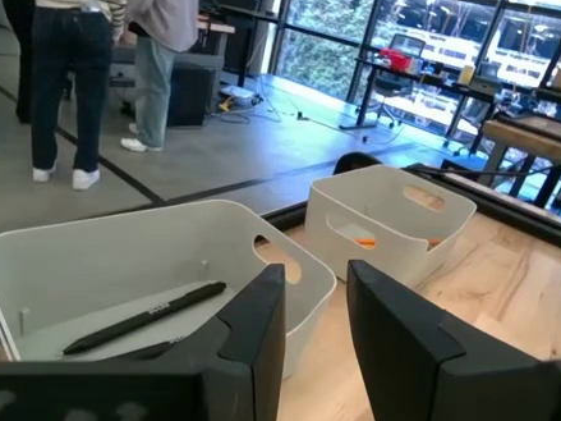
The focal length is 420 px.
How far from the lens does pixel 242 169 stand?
2.940 m

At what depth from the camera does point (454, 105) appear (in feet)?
14.823

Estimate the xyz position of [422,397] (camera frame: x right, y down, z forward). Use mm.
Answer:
(22, 29, 63)

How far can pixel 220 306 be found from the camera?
35.4 centimetres

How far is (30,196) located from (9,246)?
82.73 inches

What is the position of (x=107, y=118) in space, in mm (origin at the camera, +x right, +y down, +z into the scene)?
(-1398, -744, 3317)

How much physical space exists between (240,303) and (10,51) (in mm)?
5505

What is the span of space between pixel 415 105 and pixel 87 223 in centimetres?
491.9

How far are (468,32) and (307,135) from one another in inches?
73.27

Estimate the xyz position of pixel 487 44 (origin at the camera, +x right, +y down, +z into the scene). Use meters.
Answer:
(1.987, -1.598, 3.962)

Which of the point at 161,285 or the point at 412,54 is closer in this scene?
the point at 161,285

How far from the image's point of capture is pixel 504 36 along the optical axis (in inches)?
152.82

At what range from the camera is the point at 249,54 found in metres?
4.782

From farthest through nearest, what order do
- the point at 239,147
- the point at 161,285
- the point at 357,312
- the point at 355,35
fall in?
the point at 355,35 > the point at 239,147 > the point at 161,285 > the point at 357,312

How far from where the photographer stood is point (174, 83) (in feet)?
10.751

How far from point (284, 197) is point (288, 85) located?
3074 mm

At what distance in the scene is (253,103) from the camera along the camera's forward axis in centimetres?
456.1

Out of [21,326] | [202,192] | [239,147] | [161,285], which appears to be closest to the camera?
[21,326]

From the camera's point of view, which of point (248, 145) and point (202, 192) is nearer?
point (202, 192)

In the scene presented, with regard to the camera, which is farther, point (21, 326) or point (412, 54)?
point (412, 54)

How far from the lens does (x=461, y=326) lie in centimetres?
6.9

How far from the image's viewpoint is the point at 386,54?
4.452 metres

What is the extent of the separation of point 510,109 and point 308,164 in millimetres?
1880
